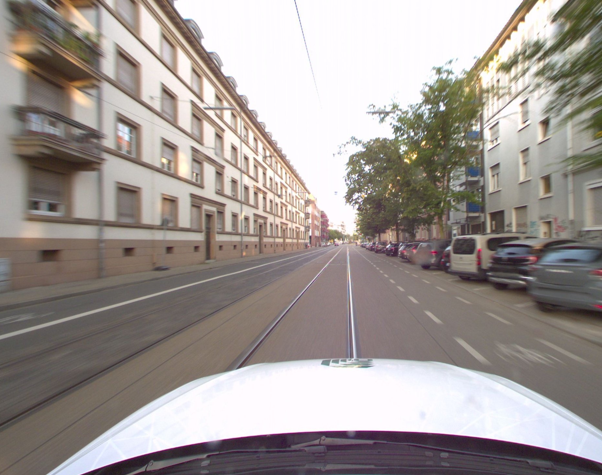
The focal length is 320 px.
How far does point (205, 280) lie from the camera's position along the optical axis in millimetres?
13542

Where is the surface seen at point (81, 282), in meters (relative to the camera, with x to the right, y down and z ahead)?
(-8.02, 1.67, 12.96)

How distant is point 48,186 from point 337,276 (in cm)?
1113

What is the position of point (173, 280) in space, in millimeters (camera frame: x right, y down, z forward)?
(-5247, 1779, 14165)

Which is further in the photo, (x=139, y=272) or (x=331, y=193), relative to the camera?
(x=331, y=193)

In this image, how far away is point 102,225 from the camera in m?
14.7

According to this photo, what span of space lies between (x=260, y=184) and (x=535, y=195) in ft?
98.0

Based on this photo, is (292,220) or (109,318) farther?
(292,220)

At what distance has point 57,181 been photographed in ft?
42.9

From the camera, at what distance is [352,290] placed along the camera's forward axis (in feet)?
30.8

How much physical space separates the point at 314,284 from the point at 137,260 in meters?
10.4

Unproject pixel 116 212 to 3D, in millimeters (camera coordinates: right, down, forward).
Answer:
(-8250, -1137, 15717)

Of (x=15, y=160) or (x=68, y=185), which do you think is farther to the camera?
(x=68, y=185)

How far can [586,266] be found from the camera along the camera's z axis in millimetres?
5004

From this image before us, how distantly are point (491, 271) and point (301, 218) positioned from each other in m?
65.5

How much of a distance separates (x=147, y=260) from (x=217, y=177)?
11447mm

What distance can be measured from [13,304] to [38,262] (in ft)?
11.3

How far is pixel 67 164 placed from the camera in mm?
13207

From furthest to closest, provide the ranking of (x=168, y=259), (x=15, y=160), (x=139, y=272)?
(x=168, y=259)
(x=139, y=272)
(x=15, y=160)

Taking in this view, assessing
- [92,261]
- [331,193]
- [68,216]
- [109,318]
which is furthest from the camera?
[331,193]

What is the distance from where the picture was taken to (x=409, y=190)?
1848 centimetres

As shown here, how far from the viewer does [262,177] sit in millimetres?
40126

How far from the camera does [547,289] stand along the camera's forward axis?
18.4 ft
